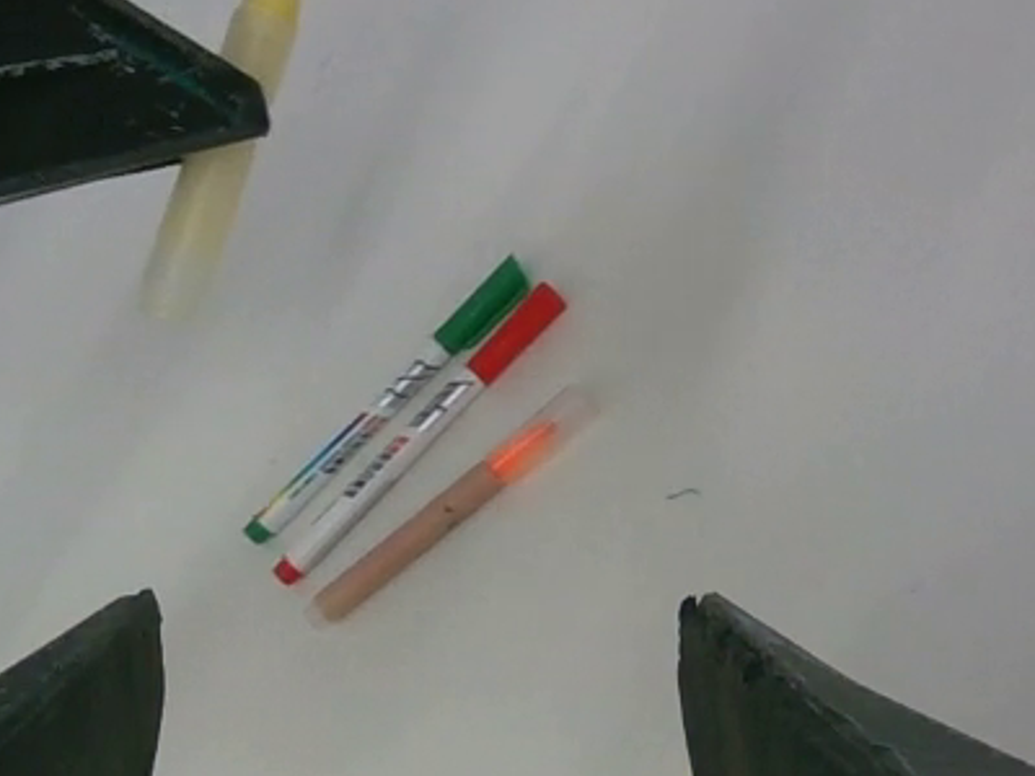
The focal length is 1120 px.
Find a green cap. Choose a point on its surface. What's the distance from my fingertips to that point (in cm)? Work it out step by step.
Where the fingertips would meet: at (417, 616), depth ≈ 15.0 cm
Green cap: at (500, 293), depth ≈ 40.0 cm
Ahead = object depth - fingertip depth = 40.0 - 15.0 = 25.0 cm
Right of the fingertips ≈ 2.7 cm
Down from the fingertips ≈ -8.7 cm
Distance = √(ahead² + right² + down²) = √(25.0² + 2.7² + (-8.7)²) = 26.6 cm
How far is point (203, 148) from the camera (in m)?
0.255
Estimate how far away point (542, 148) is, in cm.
43.0
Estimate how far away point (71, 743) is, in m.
0.110
